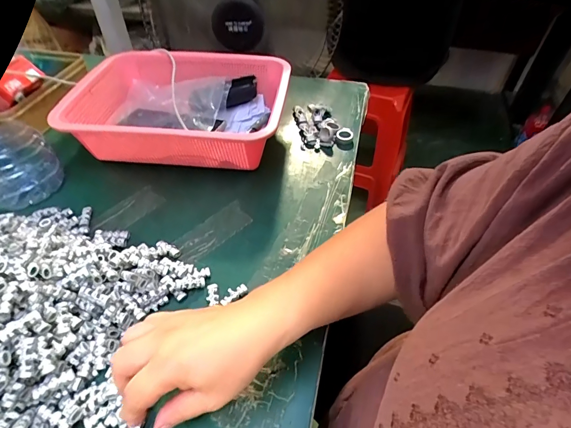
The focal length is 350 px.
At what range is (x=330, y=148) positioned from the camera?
527 mm

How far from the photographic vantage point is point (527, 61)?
6.623 ft

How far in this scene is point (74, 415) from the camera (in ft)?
0.919

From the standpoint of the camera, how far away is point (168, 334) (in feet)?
0.812

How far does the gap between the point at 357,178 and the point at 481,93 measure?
1.150 metres

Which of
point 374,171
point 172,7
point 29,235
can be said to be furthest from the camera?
point 374,171

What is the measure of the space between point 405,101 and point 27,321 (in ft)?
3.639

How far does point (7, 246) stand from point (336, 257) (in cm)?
32.5

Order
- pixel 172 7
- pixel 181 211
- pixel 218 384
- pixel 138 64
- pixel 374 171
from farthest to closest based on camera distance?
pixel 374 171, pixel 172 7, pixel 138 64, pixel 181 211, pixel 218 384

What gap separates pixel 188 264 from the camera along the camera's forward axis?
38.1 centimetres

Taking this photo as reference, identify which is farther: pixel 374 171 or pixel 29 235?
pixel 374 171

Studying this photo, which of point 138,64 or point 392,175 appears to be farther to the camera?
point 392,175

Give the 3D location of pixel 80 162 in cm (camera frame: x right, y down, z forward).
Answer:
(-29.7, -7.4, 50.6)

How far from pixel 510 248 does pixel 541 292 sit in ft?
0.116

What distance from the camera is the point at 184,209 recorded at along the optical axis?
45.6cm

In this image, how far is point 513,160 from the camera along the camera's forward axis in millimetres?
249

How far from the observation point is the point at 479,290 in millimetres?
216

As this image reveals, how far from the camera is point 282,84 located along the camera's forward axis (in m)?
0.457

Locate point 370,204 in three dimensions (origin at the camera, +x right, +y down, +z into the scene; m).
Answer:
(0.350, -0.040, 1.443)

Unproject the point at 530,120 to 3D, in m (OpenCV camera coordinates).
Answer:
(1.058, -0.405, 1.508)

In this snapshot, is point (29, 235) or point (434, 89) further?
point (434, 89)

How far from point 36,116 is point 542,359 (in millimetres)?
661

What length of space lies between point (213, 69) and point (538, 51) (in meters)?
2.153
